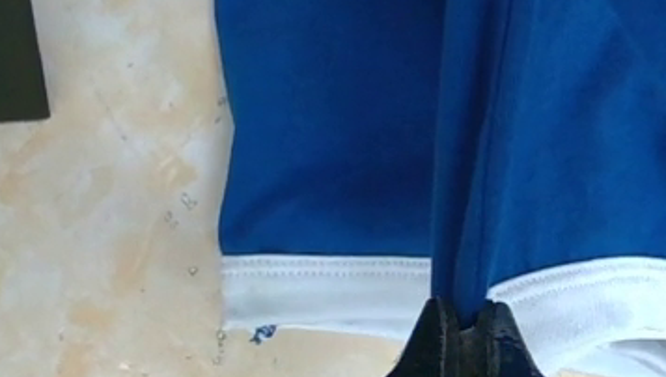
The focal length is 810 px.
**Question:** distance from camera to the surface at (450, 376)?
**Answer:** It's 10.3 cm away.

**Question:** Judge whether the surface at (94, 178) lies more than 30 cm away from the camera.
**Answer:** no

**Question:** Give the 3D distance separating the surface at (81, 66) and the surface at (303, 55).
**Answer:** roughly 5.8 cm

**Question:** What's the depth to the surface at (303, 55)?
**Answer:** I'd say 21.4 cm.

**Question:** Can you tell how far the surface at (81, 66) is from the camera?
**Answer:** The depth is 22.5 cm.

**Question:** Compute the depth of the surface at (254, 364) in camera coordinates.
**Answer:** Approximately 23.1 cm.

